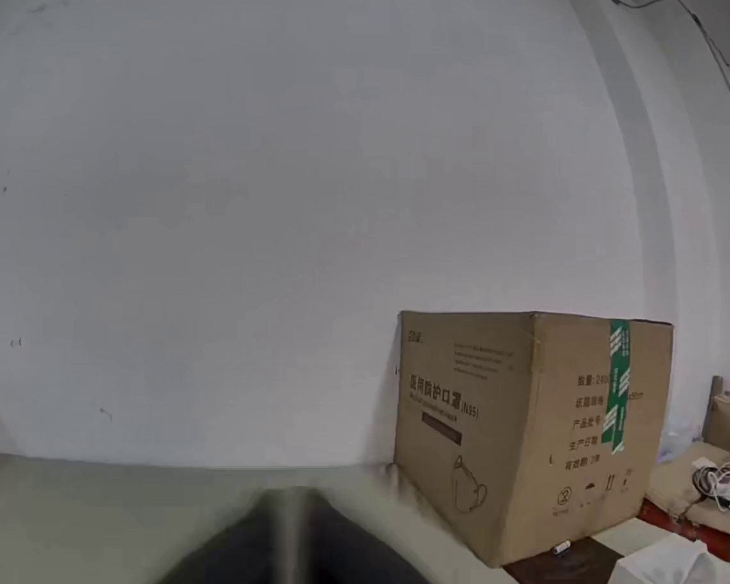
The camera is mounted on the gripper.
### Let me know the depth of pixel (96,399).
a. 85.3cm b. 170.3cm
a

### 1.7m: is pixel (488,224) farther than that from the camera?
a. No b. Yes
a

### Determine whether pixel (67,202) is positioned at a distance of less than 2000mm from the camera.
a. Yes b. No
a

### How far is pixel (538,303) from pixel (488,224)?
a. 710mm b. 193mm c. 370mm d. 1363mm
c

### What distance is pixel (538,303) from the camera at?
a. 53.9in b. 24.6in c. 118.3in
a

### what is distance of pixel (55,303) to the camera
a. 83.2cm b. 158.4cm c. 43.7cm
a

